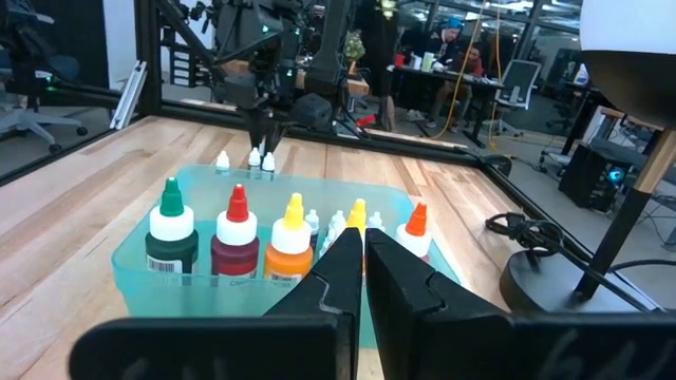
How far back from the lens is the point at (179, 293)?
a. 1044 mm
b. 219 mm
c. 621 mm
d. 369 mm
b

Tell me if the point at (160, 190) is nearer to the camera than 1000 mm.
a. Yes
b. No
a

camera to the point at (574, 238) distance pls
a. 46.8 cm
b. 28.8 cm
a

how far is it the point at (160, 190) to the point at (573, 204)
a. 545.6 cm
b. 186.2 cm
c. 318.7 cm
c

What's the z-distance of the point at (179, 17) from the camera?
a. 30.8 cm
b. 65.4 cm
b

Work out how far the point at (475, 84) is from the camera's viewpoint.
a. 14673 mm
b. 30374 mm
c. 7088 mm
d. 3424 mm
d

